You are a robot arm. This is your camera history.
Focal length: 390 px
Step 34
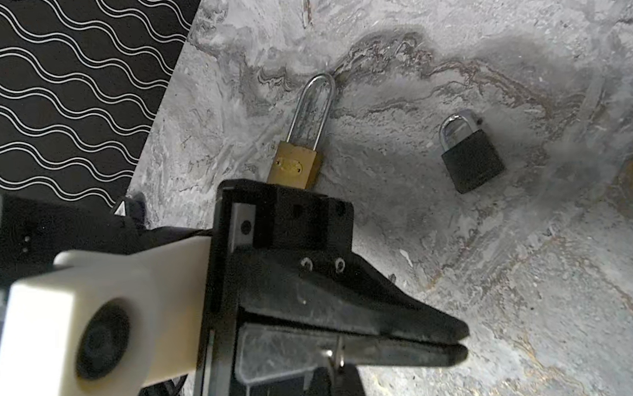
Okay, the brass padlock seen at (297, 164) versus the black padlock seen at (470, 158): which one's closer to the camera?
the black padlock
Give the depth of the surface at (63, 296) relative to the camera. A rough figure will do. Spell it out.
ninety-seven millimetres
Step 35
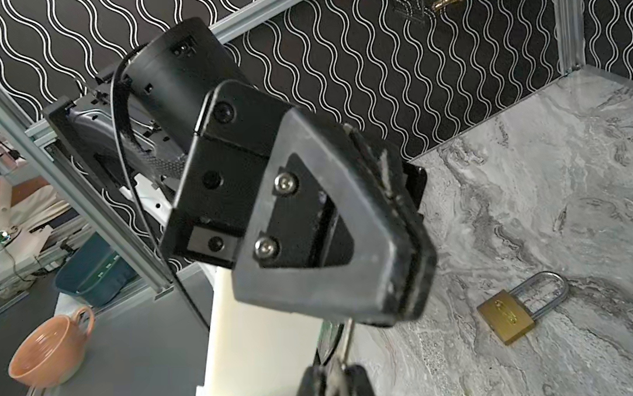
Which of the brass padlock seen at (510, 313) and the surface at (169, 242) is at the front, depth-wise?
the surface at (169, 242)
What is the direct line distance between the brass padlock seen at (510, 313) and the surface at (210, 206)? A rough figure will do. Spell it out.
four hundred eighty-three millimetres
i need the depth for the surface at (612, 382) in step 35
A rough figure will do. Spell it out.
four hundred twenty-five millimetres
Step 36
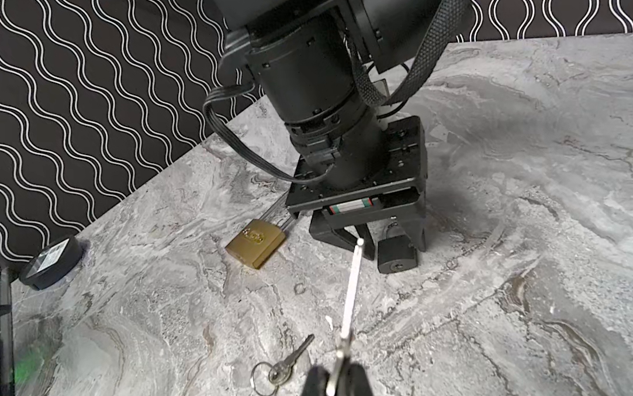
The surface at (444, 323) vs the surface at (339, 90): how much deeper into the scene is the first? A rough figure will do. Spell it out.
fifty-seven millimetres
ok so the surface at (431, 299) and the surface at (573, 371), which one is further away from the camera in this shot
the surface at (431, 299)
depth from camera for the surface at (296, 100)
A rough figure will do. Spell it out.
two hundred twenty millimetres
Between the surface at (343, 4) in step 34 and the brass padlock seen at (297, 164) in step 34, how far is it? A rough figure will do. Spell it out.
one hundred sixty-two millimetres
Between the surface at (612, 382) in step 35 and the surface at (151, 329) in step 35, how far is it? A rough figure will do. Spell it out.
seven hundred forty-four millimetres
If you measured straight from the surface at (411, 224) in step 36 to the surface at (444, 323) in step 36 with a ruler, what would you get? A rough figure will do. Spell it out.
seventy millimetres
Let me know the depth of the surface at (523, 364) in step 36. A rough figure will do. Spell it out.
two hundred thirty-eight millimetres
